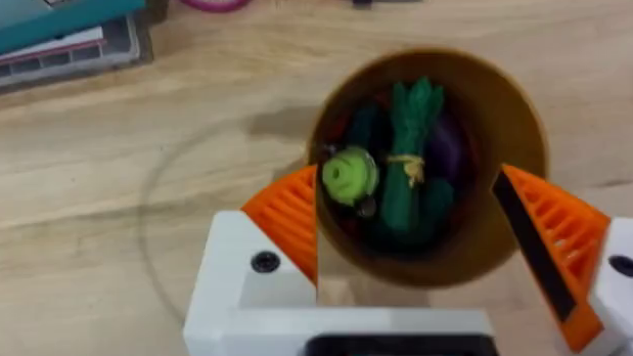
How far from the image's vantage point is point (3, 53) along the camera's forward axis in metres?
0.304

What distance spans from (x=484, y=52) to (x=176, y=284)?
13.14 inches

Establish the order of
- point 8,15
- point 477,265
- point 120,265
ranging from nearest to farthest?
point 477,265, point 8,15, point 120,265

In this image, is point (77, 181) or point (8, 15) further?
point (77, 181)

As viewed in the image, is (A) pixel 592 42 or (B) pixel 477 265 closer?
(B) pixel 477 265

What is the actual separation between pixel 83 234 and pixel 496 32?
1.324 feet

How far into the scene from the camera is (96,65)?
1.079ft

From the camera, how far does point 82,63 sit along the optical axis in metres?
0.322

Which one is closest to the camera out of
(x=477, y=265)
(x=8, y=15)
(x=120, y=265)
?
(x=477, y=265)

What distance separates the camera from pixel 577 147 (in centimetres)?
31.7

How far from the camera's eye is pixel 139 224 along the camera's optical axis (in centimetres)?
32.2

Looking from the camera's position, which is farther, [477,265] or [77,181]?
[77,181]

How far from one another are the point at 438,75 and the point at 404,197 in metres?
0.089

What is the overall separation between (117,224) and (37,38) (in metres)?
0.163

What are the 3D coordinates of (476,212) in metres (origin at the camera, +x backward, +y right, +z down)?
(-0.273, 0.117, 0.025)

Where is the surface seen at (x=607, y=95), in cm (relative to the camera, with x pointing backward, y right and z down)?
(-32.1, 24.9, -7.0)

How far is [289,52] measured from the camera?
336mm

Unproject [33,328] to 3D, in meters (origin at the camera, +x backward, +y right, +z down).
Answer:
(-0.314, -0.242, 0.129)

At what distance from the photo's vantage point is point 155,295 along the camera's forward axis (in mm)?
314

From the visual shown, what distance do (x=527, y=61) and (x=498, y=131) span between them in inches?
4.62

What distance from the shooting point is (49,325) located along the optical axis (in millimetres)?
314

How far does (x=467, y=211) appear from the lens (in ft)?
0.923

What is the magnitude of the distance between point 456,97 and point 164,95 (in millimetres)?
248
